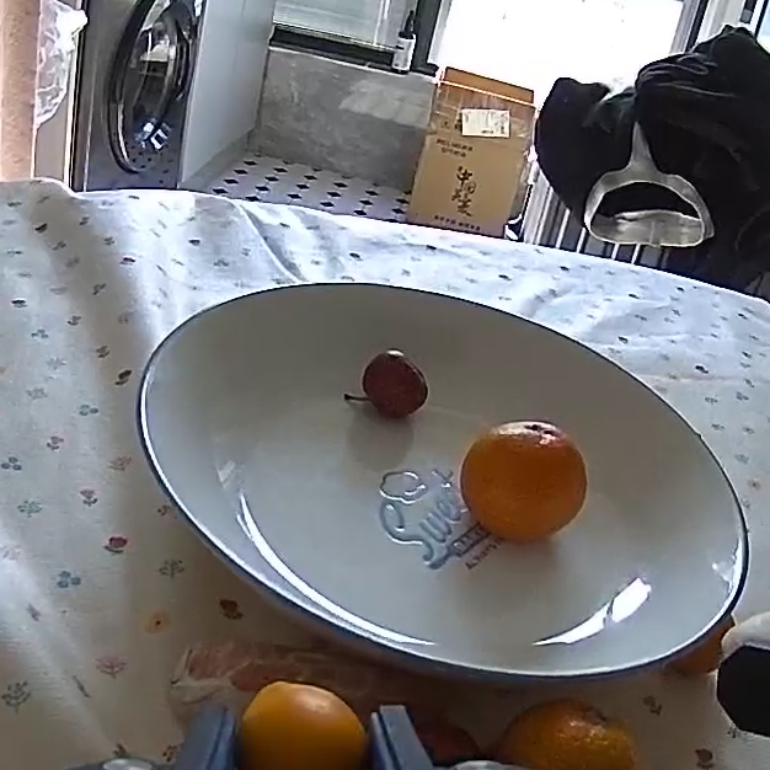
[request] If this photo were printed on thin paper and held up to a light, would the small orange at (525, 481) look to the left or right of the small dark red fruit at (395, 386) when seen from the back?
[reply] left
[request] If this photo were rotated a full 360 degrees, would the small orange at (525, 481) end up to the right or left of the small dark red fruit at (395, 386)?
[reply] right
